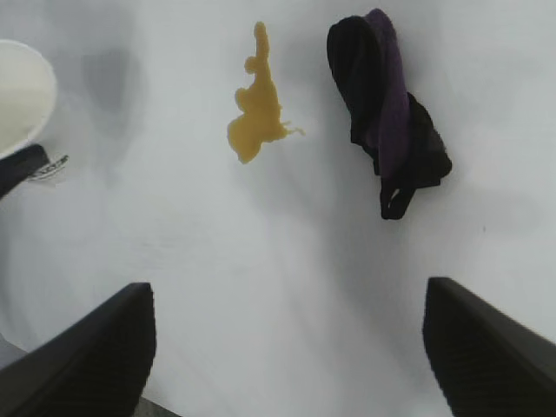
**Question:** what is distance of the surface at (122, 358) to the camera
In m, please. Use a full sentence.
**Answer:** The surface at (122, 358) lies at roughly 0.10 m from the camera.

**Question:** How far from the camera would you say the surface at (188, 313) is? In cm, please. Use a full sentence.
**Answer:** The z-distance from the camera to the surface at (188, 313) is 42 cm.

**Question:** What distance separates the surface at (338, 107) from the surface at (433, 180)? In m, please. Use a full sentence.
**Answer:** In the real scene, the surface at (338, 107) and the surface at (433, 180) are separated by 0.09 m, point to point.

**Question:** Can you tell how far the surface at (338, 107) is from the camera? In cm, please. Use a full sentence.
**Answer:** In camera coordinates, the surface at (338, 107) has a depth of 31 cm.

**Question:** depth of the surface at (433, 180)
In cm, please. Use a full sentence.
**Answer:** From the viewpoint of this photo, the surface at (433, 180) is 26 cm away.

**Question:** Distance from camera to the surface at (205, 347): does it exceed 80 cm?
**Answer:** No.

